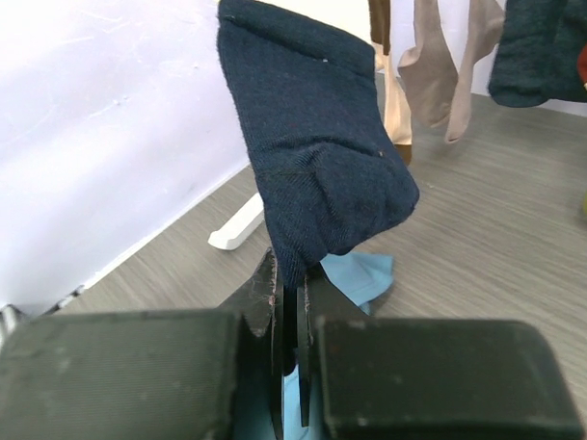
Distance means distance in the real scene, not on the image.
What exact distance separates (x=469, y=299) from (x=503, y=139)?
274 mm

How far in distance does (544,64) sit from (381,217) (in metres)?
0.407

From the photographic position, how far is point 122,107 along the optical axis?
0.539 metres

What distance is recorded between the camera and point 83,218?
56.7 cm

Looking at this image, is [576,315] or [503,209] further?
[503,209]

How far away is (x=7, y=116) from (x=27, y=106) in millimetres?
25

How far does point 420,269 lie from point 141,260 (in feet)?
1.263

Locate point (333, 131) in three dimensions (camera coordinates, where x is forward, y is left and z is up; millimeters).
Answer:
(126, -14, 30)

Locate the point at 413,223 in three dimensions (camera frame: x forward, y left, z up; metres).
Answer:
(0.466, -0.149, -0.005)

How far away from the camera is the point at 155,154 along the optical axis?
60.1cm

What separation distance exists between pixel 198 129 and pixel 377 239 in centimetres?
35.8

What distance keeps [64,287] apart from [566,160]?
2.427ft

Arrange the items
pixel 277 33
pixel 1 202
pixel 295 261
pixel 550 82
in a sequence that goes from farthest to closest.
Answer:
pixel 1 202
pixel 550 82
pixel 277 33
pixel 295 261

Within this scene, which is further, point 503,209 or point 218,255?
point 218,255

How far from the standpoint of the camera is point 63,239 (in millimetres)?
560

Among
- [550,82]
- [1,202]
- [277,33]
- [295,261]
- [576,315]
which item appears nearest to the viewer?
[295,261]

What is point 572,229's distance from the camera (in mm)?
403

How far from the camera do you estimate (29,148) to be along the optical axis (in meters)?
0.485

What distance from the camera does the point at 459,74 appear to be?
1.507ft

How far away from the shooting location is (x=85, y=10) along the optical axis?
1.517ft

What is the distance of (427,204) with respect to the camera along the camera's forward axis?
481 mm

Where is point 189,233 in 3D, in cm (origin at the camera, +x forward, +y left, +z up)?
(56.1, 15.4, -2.0)
